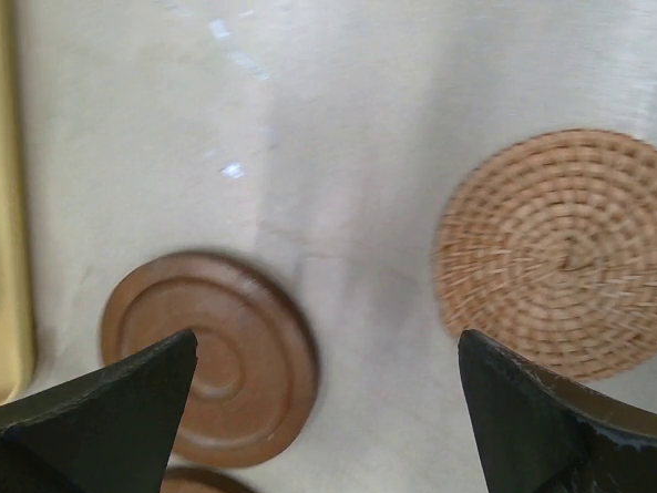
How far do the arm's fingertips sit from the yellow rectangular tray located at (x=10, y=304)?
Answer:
About 0.19 m
